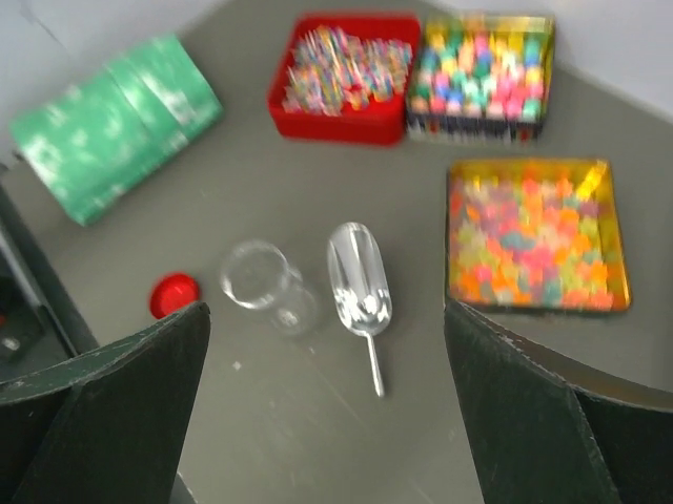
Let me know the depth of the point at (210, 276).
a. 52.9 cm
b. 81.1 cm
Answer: a.
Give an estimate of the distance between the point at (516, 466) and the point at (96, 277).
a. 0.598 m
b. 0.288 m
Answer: a.
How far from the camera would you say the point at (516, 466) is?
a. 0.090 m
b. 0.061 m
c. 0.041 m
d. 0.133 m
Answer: a.
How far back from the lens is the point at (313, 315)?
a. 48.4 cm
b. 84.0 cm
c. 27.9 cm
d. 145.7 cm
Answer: a.
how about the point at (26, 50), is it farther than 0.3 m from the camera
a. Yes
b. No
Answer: a.
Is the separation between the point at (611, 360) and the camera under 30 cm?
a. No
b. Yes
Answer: a.
